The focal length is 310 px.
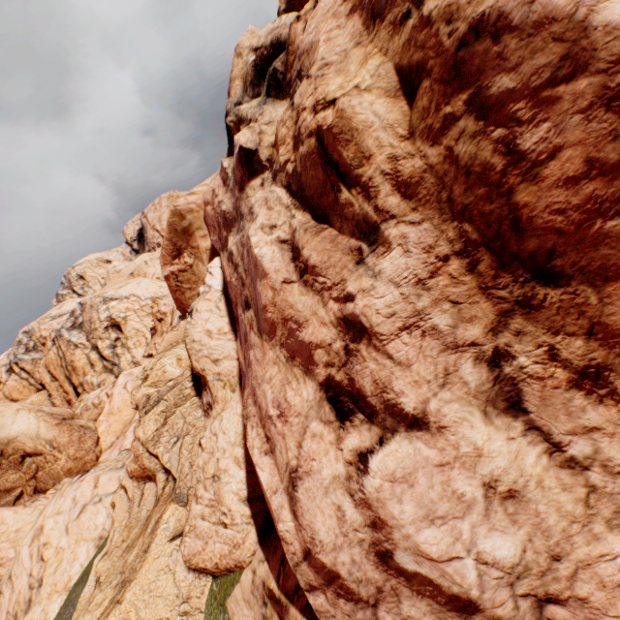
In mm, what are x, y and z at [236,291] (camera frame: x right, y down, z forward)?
(-1133, -293, 4801)

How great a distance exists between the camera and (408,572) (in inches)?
88.7

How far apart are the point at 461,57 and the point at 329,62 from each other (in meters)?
1.89

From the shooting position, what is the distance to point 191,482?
5.73 meters

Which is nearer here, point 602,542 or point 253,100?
point 602,542

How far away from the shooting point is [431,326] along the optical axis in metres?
2.15

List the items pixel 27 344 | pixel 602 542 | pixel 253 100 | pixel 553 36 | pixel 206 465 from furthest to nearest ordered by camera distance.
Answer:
pixel 27 344 → pixel 253 100 → pixel 206 465 → pixel 602 542 → pixel 553 36

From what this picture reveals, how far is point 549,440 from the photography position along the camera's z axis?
75.2 inches

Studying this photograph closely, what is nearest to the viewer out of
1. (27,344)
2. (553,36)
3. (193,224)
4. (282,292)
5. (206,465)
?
(553,36)

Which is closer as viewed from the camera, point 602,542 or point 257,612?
point 602,542

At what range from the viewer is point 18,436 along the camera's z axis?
69.6 feet

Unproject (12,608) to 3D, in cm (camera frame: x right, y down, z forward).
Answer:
(-840, 843, 874)

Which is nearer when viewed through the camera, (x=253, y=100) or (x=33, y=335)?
(x=253, y=100)

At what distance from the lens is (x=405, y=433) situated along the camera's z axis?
231cm

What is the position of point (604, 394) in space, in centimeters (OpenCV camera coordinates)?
(166, 48, 175)

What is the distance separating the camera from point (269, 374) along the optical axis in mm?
3400

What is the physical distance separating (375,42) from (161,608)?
8095 mm

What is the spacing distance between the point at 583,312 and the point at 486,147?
108cm

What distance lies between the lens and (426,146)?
218cm

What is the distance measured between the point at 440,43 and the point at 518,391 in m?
2.38

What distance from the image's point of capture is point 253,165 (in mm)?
4496

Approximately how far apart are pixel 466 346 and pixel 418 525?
126cm

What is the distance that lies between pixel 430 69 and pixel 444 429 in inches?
99.9
